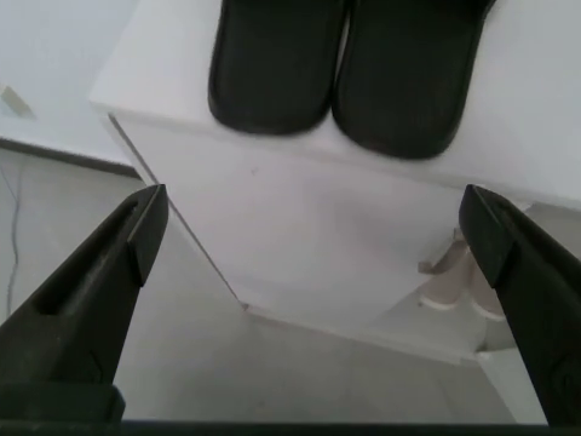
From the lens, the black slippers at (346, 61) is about 267 millimetres away.
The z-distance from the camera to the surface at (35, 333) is 72 millimetres.
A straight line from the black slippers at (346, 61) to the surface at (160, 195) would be 194 millimetres long.
